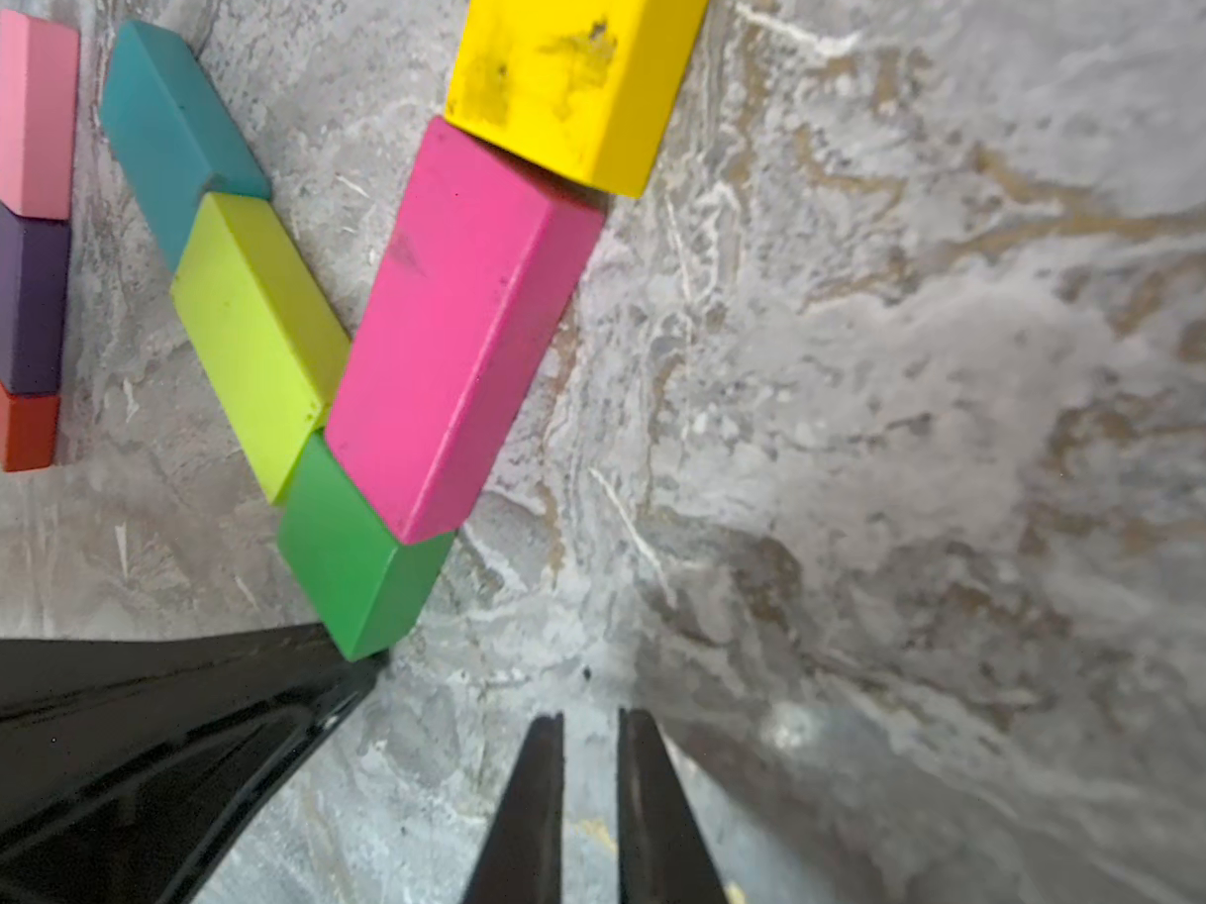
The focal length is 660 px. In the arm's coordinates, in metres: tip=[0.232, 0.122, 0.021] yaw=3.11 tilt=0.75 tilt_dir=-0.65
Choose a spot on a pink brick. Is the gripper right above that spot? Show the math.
Pink brick: pixel (35, 113)
Spot straight below the gripper: (646, 717)
Gap right in the image ≈ -0.230 m
Gap up in the image ≈ 0.123 m
Image right, in the arm's axes = (cos(yaw), sin(yaw)) = (cos(3.11), sin(3.11)) = (-1.000, 0.032)
Image up, in the arm's axes = (-sin(yaw), cos(yaw)) = (-0.032, -1.000)
Move = gap right × image right + gap up × image up = -0.230 × (-1.000, 0.032) + 0.123 × (-0.032, -1.000) = (0.226, -0.130) m
Goal = tip + move = (0.232, 0.122) + (0.226, -0.130) = (0.458, -0.008) m
Length of the move = √(0.226² + (-0.130)²) = 0.261 m
Lined up (within 0.02 m)? 0.261 ≥ 0.02, so no
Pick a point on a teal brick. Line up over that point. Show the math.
Teal brick: pixel (178, 130)
Spot straight below the gripper: (646, 717)
Gap right in the image ≈ -0.116 m
Gap up in the image ≈ 0.098 m
Image right, in the arm's axes = (cos(yaw), sin(yaw)) = (cos(3.11), sin(3.11)) = (-1.000, 0.032)
Image up, in the arm's axes = (-sin(yaw), cos(yaw)) = (-0.032, -1.000)
Move = gap right × image right + gap up × image up = -0.116 × (-1.000, 0.032) + 0.098 × (-0.032, -1.000) = (0.113, -0.102) m
Goal = tip + move = (0.232, 0.122) + (0.113, -0.102) = (0.345, 0.020) m
Length of the move = √(0.113² + (-0.102)²) = 0.152 m
Lined up already (within 0.02 m)? 0.152 ≥ 0.02, so no
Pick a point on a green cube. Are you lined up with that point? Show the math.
Green cube: pixel (358, 552)
Spot straight below the gripper: (646, 717)
Gap right in the image ≈ -0.053 m
Gap up in the image ≈ 0.018 m
Image right, in the arm's axes = (cos(yaw), sin(yaw)) = (cos(3.11), sin(3.11)) = (-1.000, 0.032)
Image up, in the arm's axes = (-sin(yaw), cos(yaw)) = (-0.032, -1.000)
Move = gap right × image right + gap up × image up = -0.053 × (-1.000, 0.032) + 0.018 × (-0.032, -1.000) = (0.052, -0.020) m
Goal = tip + move = (0.232, 0.122) + (0.052, -0.020) = (0.284, 0.102) m
Length of the move = √(0.052² + (-0.020)²) = 0.056 m
Lined up (within 0.02 m)? 0.056 ≥ 0.02, so no
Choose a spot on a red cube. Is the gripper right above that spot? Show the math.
Red cube: pixel (21, 434)
Spot straight below the gripper: (646, 717)
Gap right in the image ≈ -0.271 m
Gap up in the image ≈ 0.018 m
Image right, in the arm's axes = (cos(yaw), sin(yaw)) = (cos(3.11), sin(3.11)) = (-1.000, 0.032)
Image up, in the arm's axes = (-sin(yaw), cos(yaw)) = (-0.032, -1.000)
Move = gap right × image right + gap up × image up = -0.271 × (-1.000, 0.032) + 0.018 × (-0.032, -1.000) = (0.270, -0.027) m
Goal = tip + move = (0.232, 0.122) + (0.270, -0.027) = (0.502, 0.095) m
Length of the move = √(0.270² + (-0.027)²) = 0.271 m
Lined up (within 0.02 m)? 0.271 ≥ 0.02, so no
